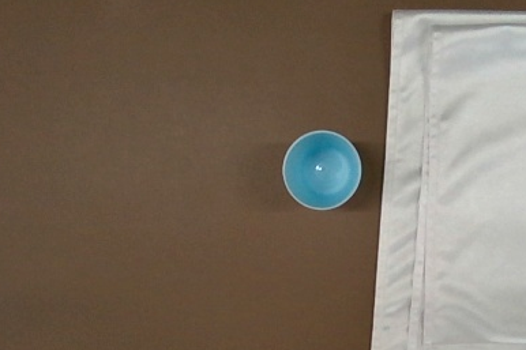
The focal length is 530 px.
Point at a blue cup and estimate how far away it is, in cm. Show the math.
Position in the image: (323, 162)
Opposite edges: (321, 131), (321, 209)
Apparent span = 209 - 131 = 78 px
Real span ≈ 8.1 cm
Distance = focal length × real span / apparent span = 530 × 8.1 / 78 = 55.0 cm
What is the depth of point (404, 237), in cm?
60.2
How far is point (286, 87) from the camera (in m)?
0.587
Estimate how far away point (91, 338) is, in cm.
62.7
